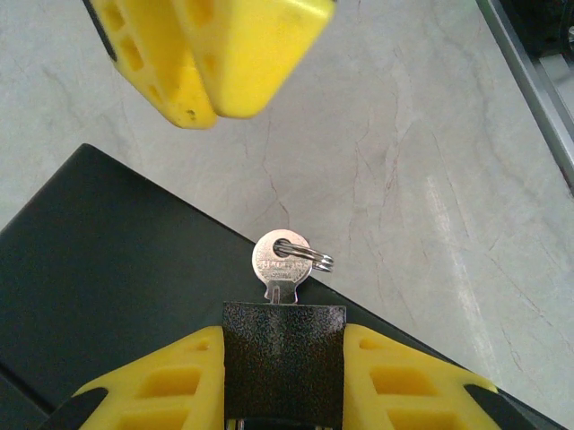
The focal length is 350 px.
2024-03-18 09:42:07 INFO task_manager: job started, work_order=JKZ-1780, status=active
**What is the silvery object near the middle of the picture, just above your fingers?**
It is a metal key with a small ring through its head.

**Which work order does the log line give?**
JKZ-1780

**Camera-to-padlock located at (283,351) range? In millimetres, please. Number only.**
84

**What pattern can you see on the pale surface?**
It has a marble-like pattern of thin, darker veins.

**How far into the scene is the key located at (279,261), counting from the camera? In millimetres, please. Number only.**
96

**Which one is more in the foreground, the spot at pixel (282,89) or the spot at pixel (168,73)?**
spot at pixel (168,73)

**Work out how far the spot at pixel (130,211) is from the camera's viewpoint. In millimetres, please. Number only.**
117

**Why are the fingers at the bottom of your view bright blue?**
They aren't blue; the fingers at the bottom are yellow with some black parts.

